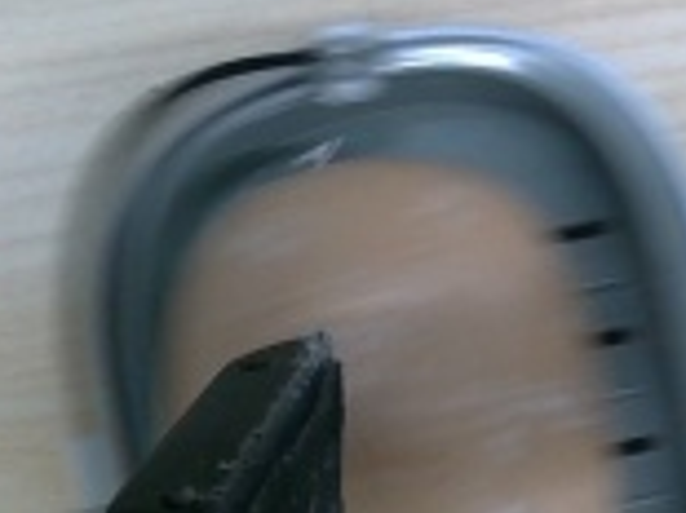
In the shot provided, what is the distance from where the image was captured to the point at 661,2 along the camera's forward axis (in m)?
0.193

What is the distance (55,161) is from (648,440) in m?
0.121

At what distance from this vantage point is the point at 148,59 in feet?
0.614

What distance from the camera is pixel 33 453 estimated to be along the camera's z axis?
0.176m

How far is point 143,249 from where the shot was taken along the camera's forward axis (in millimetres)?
183

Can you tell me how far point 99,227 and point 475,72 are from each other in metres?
0.074

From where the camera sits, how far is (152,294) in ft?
0.598

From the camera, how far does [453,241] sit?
7.24 inches

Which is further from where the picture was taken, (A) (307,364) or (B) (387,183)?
(B) (387,183)

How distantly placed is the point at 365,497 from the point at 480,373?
0.032 m

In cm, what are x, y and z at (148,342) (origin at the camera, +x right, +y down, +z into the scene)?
(-3.4, 1.6, 18.1)

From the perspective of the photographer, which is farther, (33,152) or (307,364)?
(33,152)

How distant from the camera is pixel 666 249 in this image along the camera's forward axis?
184mm

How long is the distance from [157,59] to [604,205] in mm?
87

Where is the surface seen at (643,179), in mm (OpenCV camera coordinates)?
(60, -16, 186)

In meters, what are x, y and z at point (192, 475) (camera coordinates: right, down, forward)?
(-0.011, 0.017, 0.076)

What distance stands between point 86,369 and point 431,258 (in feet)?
0.211

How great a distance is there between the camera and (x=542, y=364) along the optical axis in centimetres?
18.1

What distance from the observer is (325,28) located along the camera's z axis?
0.189 metres

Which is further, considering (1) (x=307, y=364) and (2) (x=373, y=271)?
(2) (x=373, y=271)
